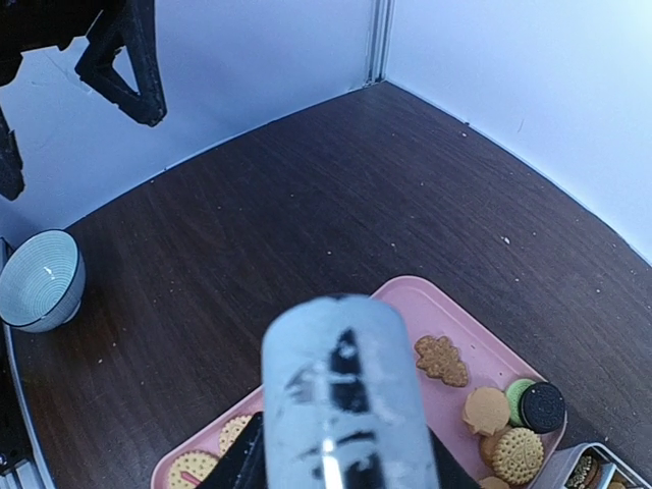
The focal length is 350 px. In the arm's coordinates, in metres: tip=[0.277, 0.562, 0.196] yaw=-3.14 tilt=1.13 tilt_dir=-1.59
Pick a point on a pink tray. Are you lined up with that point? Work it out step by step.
Pink tray: pixel (429, 311)
Where the gripper would land if it went straight down: (336, 427)
Gap right in the image ~ 0.095 m
Gap up in the image ~ 0.134 m
Image right, in the arm's axes = (cos(yaw), sin(yaw)) = (cos(-3.14), sin(-3.14)) = (-1.000, -0.002)
Image up, in the arm's axes = (-sin(yaw), cos(yaw)) = (0.002, -1.000)
Move = gap right * image right + gap up * image up = 0.095 * (-1.000, -0.002) + 0.134 * (0.002, -1.000) = (-0.095, -0.134) m
Goal = tip + move = (0.277, 0.562) + (-0.095, -0.134) = (0.182, 0.428) m
Distance to move = sqrt((-0.095)**2 + (-0.134)**2) = 0.164 m
Lined up (within 0.02 m)? 0.164 >= 0.02, so no
